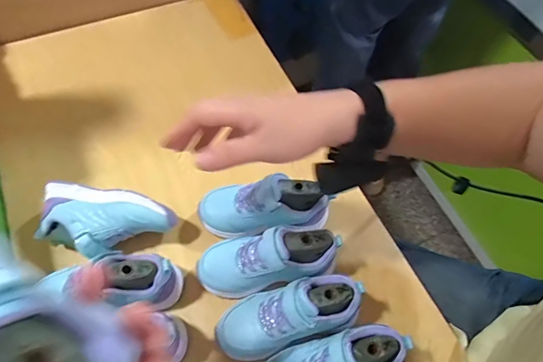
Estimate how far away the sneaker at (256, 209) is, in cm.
48.8
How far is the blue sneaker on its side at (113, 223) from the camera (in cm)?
48.5
